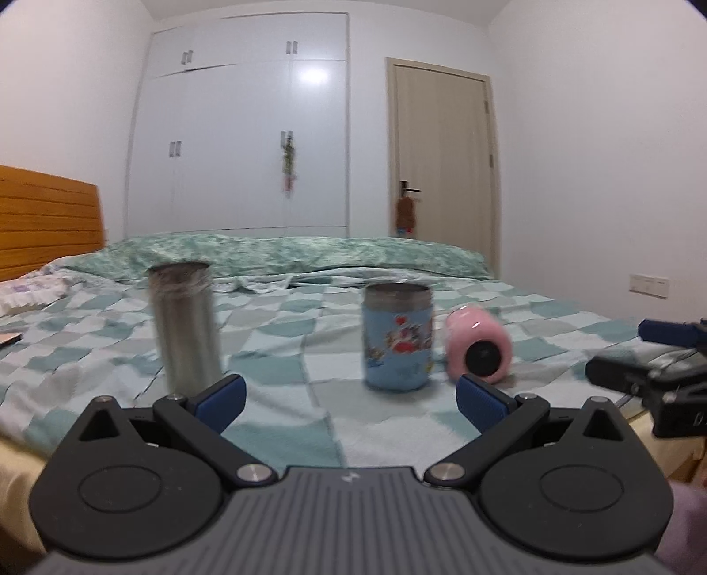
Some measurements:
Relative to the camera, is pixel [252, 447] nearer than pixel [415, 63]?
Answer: Yep
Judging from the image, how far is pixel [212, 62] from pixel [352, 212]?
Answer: 1.74 m
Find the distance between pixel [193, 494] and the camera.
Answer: 0.05 m
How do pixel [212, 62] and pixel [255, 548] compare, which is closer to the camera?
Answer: Pixel [255, 548]
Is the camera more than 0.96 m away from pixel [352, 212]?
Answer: Yep
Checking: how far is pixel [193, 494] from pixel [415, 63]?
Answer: 2.94 m
